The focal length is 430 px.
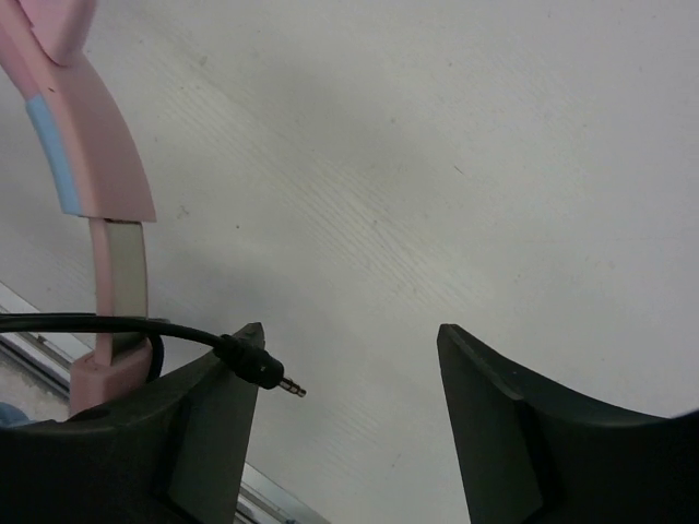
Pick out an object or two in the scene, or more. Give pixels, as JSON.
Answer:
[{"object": "pink band", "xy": [93, 142]}]

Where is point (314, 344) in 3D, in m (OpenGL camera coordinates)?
(-0.030, -0.059, -0.318)

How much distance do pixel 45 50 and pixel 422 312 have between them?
28.2cm

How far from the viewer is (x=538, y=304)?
1.113 feet

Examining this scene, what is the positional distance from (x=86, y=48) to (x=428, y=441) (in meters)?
0.379

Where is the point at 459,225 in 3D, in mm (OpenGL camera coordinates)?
(80, 30, -330)

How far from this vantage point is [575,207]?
342mm

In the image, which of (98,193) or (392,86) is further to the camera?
(392,86)

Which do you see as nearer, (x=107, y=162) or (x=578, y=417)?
(x=578, y=417)

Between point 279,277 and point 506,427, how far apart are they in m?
0.246

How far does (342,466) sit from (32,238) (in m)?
0.274

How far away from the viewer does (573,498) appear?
0.062 meters

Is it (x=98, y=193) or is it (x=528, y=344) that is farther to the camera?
(x=528, y=344)

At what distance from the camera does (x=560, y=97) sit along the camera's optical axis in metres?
0.339

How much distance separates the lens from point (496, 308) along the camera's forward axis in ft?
1.098

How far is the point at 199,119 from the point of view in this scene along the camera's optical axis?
30.6 centimetres

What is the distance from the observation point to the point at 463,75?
12.97 inches

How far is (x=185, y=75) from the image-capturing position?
30.5 cm
